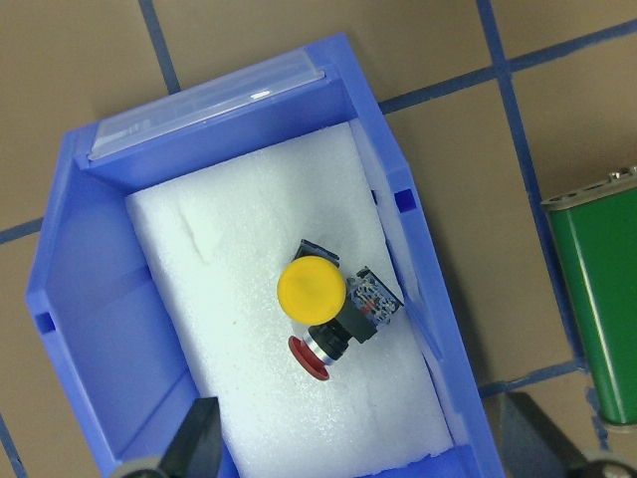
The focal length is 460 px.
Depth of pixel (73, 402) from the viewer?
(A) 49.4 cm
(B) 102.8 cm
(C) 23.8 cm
C
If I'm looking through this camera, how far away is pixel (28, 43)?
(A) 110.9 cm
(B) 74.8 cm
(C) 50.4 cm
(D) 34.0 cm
D
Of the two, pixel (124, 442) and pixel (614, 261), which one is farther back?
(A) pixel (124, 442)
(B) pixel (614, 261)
B
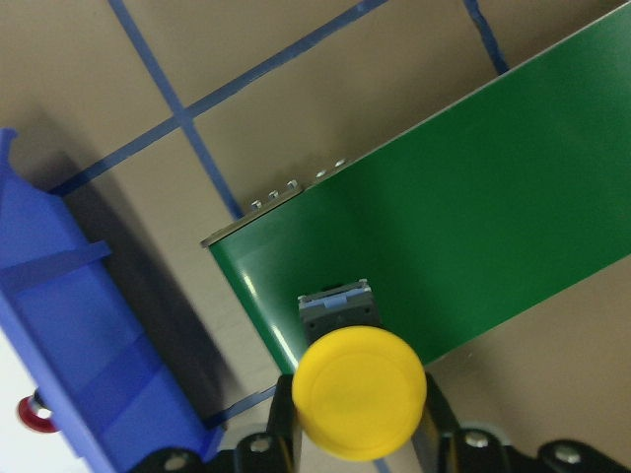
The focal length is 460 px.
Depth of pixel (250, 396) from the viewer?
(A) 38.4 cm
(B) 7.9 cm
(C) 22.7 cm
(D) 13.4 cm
A
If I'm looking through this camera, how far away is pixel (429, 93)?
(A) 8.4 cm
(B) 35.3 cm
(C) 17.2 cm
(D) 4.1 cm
B
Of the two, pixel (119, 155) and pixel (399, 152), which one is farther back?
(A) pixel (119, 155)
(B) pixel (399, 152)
A
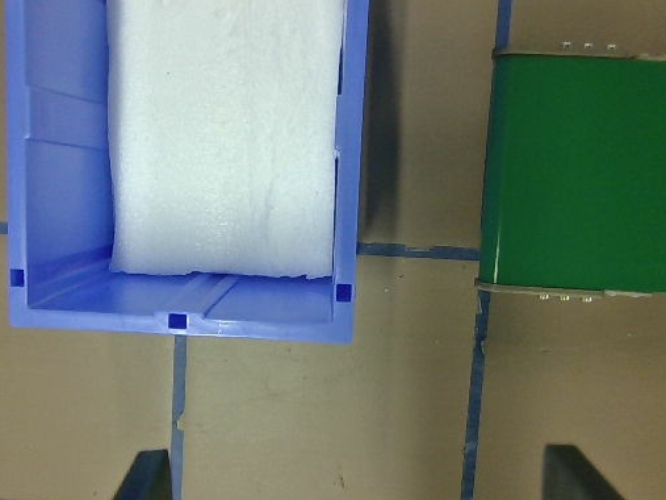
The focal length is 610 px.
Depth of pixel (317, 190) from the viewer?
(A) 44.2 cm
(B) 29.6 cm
A
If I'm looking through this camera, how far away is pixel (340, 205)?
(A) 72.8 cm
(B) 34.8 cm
B
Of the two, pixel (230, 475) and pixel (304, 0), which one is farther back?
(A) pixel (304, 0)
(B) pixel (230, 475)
B
